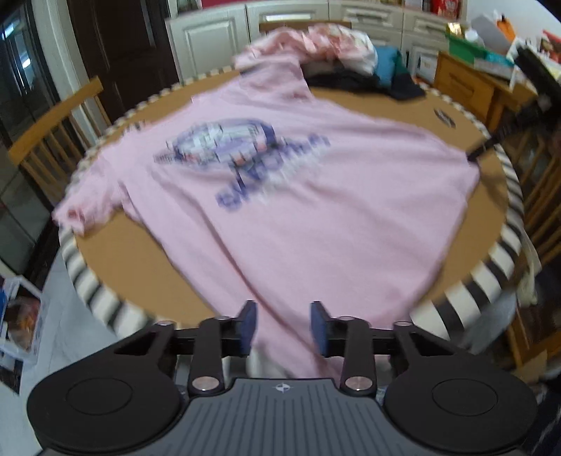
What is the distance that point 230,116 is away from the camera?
40.6cm

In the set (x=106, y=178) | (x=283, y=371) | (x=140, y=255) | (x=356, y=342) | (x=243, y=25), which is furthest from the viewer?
(x=243, y=25)

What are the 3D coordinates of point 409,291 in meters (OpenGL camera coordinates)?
(0.102, -0.040, -0.195)

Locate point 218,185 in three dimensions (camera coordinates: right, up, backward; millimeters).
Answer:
(-77, 66, -290)

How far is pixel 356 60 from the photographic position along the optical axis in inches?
16.72

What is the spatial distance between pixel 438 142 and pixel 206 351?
1.310ft

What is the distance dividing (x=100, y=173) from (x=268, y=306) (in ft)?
1.182

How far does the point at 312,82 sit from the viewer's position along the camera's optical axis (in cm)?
47.3

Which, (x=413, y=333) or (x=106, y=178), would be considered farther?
(x=106, y=178)

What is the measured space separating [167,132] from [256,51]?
0.288m

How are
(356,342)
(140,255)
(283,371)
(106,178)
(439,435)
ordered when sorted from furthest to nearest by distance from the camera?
(106,178) → (140,255) → (283,371) → (356,342) → (439,435)

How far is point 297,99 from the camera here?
43.1 cm

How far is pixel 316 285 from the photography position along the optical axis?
206 mm

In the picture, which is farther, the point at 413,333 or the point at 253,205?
the point at 253,205

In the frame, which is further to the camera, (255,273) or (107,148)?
(107,148)

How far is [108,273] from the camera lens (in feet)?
0.733

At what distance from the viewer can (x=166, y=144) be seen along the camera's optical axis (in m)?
0.369

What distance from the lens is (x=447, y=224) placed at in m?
0.238

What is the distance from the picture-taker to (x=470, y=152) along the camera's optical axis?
0.974 feet

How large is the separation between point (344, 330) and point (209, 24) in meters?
1.588

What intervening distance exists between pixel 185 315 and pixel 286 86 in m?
0.465

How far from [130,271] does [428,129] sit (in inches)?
18.50

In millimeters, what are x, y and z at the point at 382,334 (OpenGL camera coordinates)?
(36, -35, -90)
